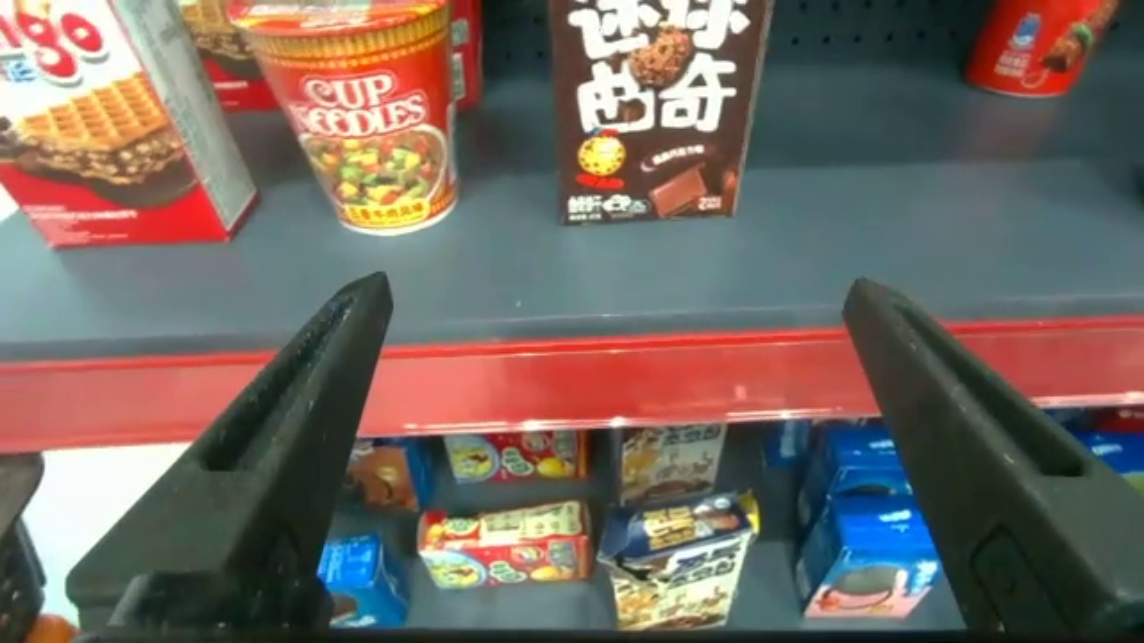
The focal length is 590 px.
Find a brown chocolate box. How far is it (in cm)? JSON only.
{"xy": [656, 61], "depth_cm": 24.9}
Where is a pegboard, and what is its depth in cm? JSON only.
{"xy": [841, 33], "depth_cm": 45.2}
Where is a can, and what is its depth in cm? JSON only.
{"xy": [351, 56], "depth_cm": 23.4}
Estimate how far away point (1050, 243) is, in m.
0.287
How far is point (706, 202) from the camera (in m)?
0.300
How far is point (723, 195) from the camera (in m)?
0.298
